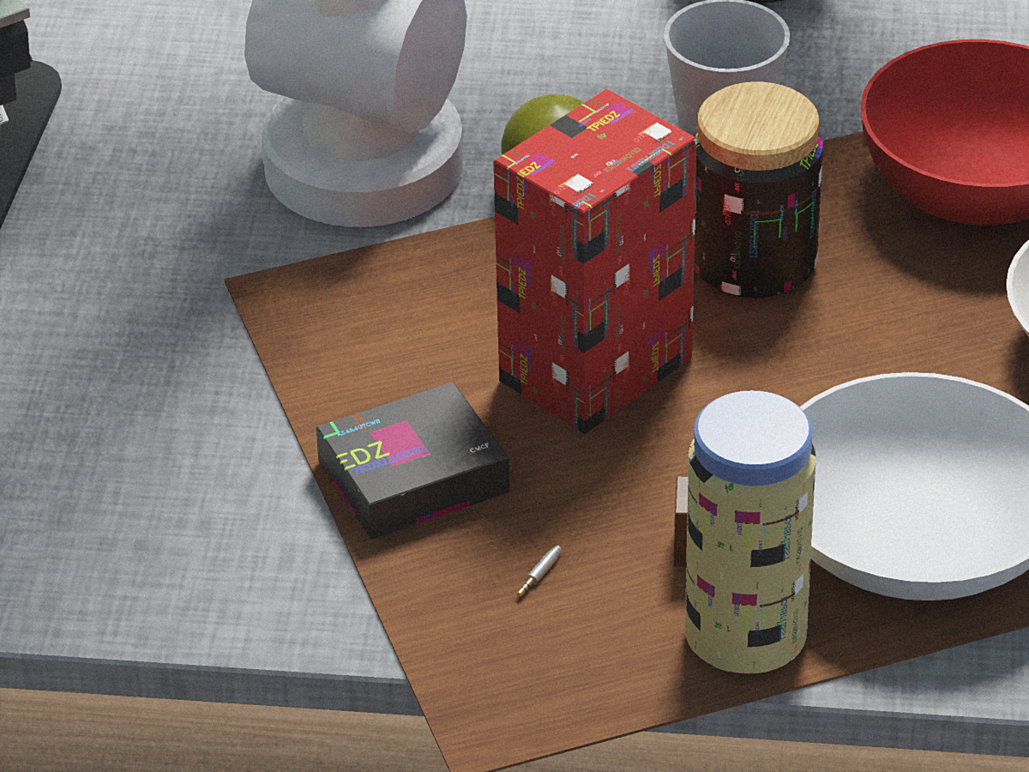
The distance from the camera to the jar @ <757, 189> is 2.06 m.
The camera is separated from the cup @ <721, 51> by 2.24 m.
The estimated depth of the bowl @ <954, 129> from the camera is 2.23 m.
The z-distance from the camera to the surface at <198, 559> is 1.97 m.
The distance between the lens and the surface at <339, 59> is 2.12 m.
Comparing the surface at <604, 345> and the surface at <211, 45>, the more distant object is the surface at <211, 45>.
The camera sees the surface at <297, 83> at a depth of 2.15 m.
